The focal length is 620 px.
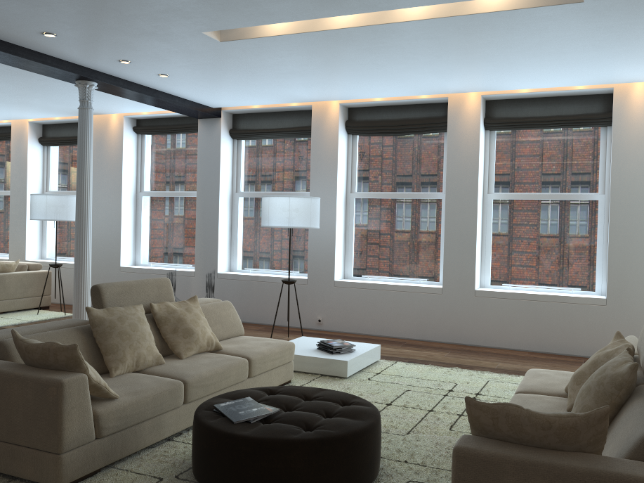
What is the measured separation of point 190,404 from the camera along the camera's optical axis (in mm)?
4109

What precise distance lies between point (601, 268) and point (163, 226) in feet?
20.7

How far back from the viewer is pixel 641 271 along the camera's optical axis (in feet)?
21.9

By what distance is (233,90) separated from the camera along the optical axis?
24.7ft

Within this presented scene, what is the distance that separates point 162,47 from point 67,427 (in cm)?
377

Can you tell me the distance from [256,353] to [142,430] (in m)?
1.37

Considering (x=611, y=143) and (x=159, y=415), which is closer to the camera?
(x=159, y=415)

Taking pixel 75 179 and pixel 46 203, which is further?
pixel 75 179

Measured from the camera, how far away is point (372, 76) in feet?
21.7

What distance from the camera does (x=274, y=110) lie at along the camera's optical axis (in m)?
8.80

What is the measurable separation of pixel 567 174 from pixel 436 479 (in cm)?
500

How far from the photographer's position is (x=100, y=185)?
9868mm

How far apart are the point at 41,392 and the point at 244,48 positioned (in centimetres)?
366

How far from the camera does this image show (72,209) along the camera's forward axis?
8.86m

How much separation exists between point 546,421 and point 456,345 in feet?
17.5

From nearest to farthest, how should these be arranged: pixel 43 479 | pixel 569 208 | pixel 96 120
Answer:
pixel 43 479 < pixel 569 208 < pixel 96 120

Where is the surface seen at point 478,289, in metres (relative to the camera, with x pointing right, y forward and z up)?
(1.90, 7.52, -0.58)

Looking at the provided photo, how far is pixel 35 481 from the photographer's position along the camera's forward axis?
321 centimetres

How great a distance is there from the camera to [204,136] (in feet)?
29.7

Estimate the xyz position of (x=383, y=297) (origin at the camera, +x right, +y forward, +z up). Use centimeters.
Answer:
(79, 792, -71)

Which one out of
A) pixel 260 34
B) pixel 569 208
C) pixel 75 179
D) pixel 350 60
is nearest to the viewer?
pixel 260 34

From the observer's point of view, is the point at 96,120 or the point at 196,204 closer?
the point at 196,204

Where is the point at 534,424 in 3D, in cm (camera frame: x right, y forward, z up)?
(78, 226, -67)
